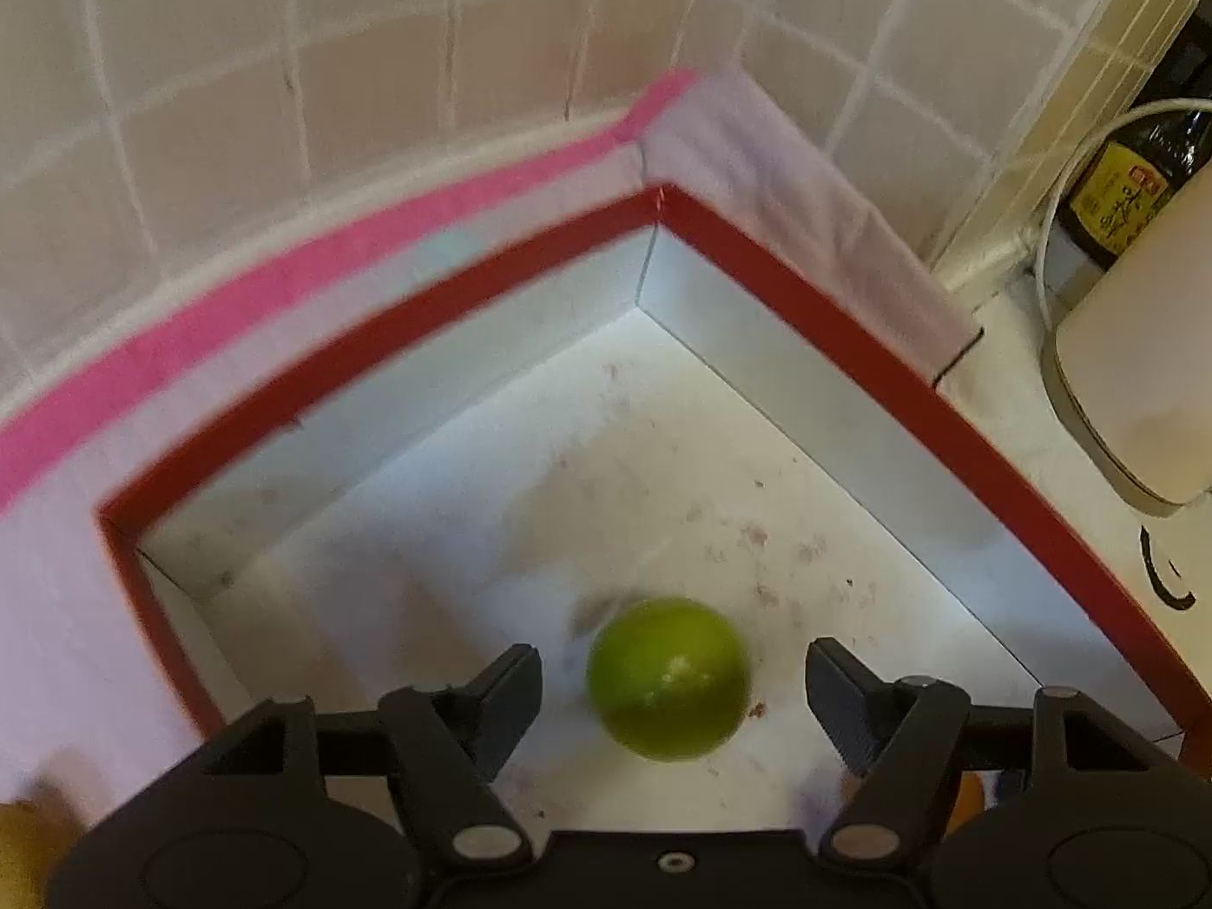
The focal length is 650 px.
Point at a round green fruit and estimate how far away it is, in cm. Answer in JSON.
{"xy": [669, 665], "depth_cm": 16.2}
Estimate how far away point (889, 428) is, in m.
0.224
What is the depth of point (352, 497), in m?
0.203
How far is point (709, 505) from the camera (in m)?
0.239
